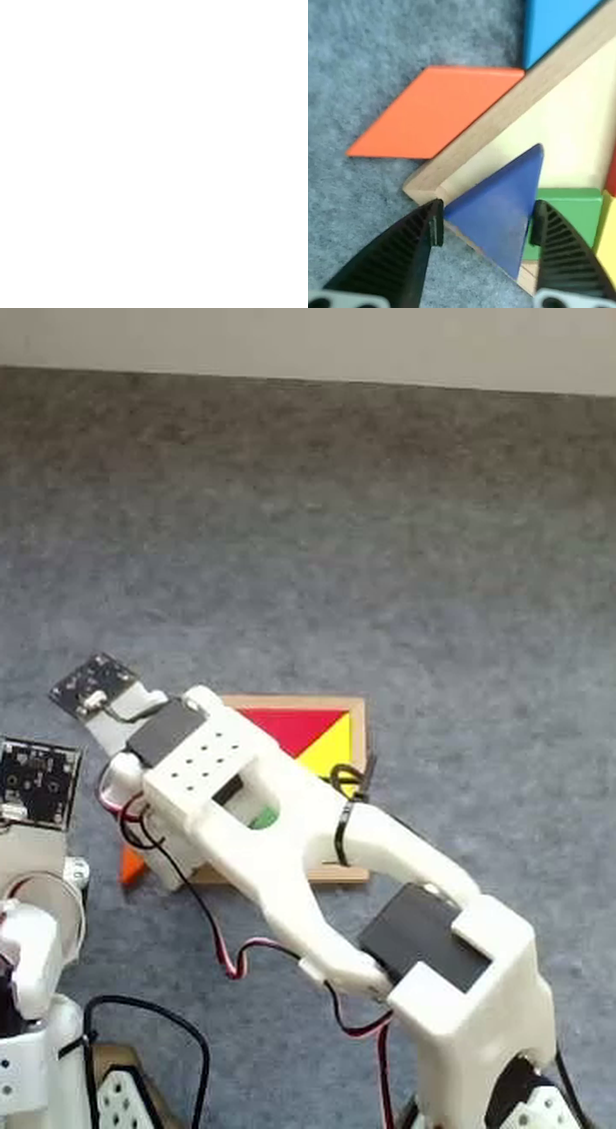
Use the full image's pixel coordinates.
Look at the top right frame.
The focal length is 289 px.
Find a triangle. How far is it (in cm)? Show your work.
Position in the image: (498, 212)
Endpoints: (460, 196), (532, 213)
Size in the image = √((532 − 460)² + (213 − 196)²) = 74 px
Real size ≈ 2.8 cm
Distance = focal length × real size / size in the image = 289 × 2.8 / 74 = 10.9 cm
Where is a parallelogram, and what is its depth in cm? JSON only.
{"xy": [437, 109], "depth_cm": 10.5}
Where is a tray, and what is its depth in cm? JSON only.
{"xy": [469, 144], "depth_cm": 11.1}
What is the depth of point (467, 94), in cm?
10.3
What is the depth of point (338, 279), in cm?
8.0
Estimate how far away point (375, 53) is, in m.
0.11
